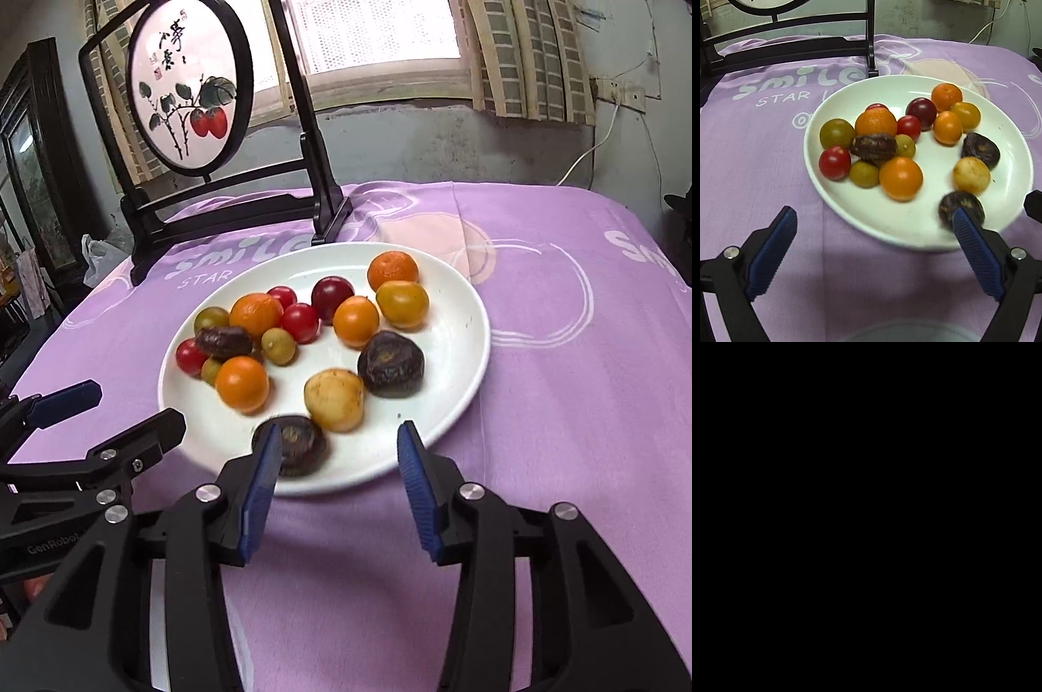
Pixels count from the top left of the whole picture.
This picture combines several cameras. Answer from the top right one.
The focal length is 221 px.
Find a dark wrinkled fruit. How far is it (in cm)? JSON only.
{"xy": [874, 147], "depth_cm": 18.7}
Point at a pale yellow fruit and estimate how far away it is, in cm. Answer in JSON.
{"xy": [971, 174], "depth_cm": 18.3}
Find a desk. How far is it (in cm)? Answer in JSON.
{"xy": [713, 171], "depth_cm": 21.6}
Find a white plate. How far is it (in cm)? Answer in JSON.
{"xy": [1014, 143], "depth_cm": 23.2}
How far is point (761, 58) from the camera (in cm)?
35.8
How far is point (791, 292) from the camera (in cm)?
14.0
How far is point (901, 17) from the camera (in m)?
0.877
